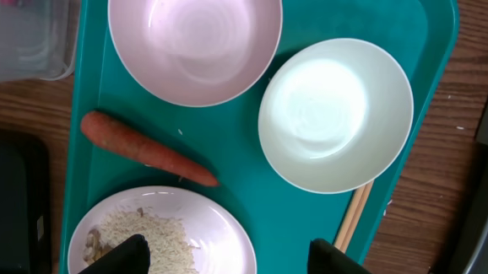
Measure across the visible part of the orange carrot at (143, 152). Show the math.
Physical span ≈ 12.2 cm
Edge pixels: (82, 120), (207, 186)
Span in pixels = √((207 - 82)² + (186 - 120)²) = 141 px
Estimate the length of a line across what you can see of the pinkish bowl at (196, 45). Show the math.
Physical span ≈ 11.1 cm
Edge pixels: (118, 53), (274, 53)
Span in pixels = 274 - 118 = 156 px
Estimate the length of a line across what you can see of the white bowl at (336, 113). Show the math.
Physical span ≈ 11.9 cm
Edge pixels: (278, 173), (393, 58)
Span in pixels = √((393 - 278)² + (173 - 58)²) = 163 px
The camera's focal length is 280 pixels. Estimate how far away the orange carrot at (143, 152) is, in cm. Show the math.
Distance = focal length × physical span / span in pixels = 280 × 12.2 / 141 = 24.2 cm
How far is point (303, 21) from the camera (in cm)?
23.3
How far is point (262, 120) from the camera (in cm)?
21.8
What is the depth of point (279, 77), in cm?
21.5
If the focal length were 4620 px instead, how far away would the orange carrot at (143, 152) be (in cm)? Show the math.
Distance = focal length × physical span / span in pixels = 4620 × 12.2 / 141 = 399.7 cm
